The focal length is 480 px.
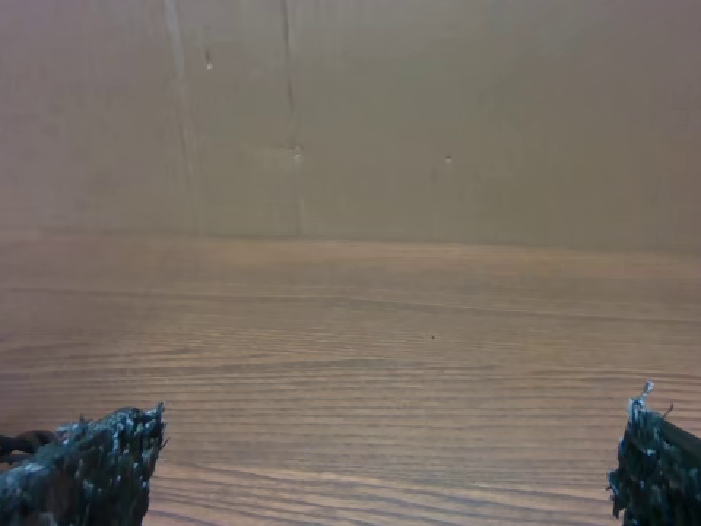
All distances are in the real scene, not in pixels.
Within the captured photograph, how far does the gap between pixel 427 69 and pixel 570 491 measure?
0.442 m

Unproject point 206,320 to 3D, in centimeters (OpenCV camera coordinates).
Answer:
(-14.3, 5.8, 49.0)

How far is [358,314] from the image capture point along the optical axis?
0.479 meters

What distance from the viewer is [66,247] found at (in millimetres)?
697

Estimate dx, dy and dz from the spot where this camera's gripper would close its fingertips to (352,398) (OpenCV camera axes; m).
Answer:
(-0.006, 0.071, 0.277)

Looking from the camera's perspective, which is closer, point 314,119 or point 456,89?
point 456,89

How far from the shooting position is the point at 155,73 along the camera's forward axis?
23.27 inches

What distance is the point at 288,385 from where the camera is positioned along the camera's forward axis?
393 mm

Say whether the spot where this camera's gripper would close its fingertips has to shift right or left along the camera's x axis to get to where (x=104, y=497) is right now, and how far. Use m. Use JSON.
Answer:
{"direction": "left", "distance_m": 0.050}

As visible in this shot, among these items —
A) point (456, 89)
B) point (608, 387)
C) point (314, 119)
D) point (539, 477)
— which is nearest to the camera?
point (539, 477)

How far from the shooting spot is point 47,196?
692 millimetres

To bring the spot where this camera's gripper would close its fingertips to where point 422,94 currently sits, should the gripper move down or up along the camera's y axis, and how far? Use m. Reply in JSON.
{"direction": "up", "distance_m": 0.230}

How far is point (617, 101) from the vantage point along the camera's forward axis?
0.505 meters

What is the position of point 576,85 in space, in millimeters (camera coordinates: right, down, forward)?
(252, -199, 506)

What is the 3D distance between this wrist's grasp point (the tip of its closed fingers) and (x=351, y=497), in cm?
22.6

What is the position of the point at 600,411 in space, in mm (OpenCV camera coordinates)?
(186, 110, 335)

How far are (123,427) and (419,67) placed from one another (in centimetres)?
52.4

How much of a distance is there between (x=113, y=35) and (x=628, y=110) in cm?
60.5

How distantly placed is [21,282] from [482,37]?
61.0 centimetres

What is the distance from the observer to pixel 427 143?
1.855ft

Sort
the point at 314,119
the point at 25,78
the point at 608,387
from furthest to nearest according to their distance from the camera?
the point at 25,78, the point at 314,119, the point at 608,387

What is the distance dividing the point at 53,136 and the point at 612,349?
70.9 cm

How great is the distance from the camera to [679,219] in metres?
0.544

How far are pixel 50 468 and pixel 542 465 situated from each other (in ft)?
0.987

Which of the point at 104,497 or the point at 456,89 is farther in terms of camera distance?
the point at 456,89

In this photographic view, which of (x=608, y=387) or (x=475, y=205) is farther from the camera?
(x=475, y=205)

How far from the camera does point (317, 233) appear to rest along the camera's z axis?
64.2 centimetres
